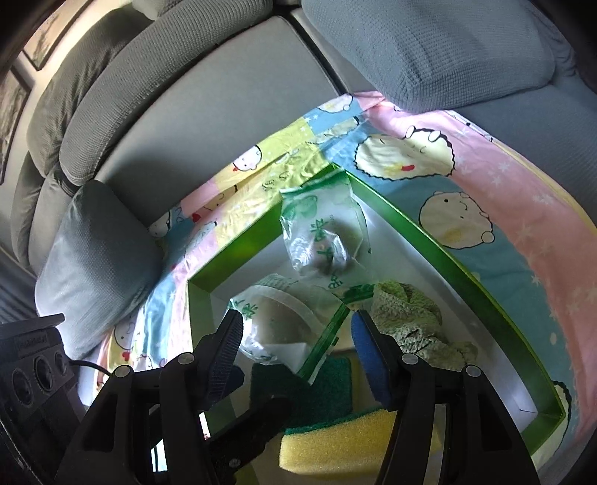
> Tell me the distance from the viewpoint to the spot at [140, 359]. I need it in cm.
~34.2 centimetres.
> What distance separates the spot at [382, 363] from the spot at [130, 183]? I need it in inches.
~26.5 inches.
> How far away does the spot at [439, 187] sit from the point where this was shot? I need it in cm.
~22.2 centimetres.
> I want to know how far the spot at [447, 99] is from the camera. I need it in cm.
~25.9 centimetres.
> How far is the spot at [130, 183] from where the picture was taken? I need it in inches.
~19.0 inches.
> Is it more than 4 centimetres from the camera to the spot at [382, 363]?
Yes.
